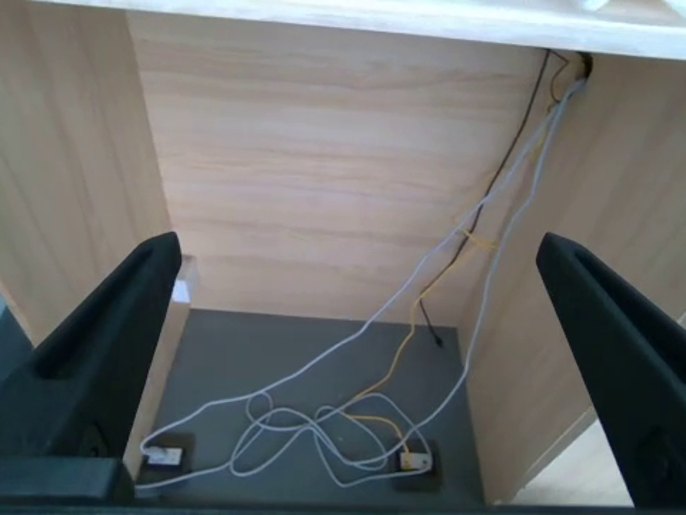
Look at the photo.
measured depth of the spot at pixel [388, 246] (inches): 44.6
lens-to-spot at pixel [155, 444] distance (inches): 41.7
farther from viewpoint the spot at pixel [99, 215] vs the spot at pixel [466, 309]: spot at pixel [466, 309]
